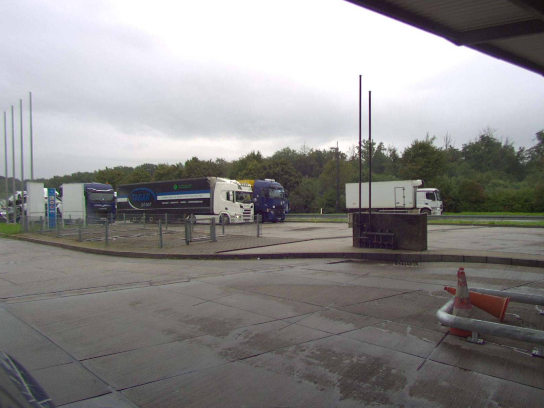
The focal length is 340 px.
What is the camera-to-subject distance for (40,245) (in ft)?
50.2

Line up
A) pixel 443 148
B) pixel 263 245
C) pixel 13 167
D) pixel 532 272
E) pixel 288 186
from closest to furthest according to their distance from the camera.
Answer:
1. pixel 532 272
2. pixel 263 245
3. pixel 13 167
4. pixel 443 148
5. pixel 288 186

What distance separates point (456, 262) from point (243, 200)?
22.0m

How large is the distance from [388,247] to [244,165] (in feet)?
153

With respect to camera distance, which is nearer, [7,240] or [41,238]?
[41,238]

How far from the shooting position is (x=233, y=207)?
2813 centimetres

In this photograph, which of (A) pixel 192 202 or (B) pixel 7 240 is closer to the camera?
(B) pixel 7 240

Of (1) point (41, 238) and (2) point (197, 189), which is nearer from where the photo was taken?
(1) point (41, 238)

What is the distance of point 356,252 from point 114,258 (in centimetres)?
728

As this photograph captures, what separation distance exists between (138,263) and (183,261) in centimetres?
119

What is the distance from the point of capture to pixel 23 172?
27.7m

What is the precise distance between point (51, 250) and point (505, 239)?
18469 millimetres

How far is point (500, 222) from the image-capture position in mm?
22278

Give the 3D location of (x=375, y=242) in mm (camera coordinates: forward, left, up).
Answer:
(10058, -3094, -1121)

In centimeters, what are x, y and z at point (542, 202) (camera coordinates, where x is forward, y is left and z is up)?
(3502, -2889, 13)

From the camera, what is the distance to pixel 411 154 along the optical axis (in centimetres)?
4395

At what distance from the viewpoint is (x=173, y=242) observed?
42.7ft

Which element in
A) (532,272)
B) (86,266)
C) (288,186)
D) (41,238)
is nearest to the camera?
(532,272)

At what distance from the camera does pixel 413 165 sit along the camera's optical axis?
42.8 m

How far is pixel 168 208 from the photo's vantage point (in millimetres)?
32629

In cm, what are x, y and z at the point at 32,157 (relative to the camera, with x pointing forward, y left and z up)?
(2599, 1781, 335)

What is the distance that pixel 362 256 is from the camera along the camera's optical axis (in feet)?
30.5

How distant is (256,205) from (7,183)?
2206cm
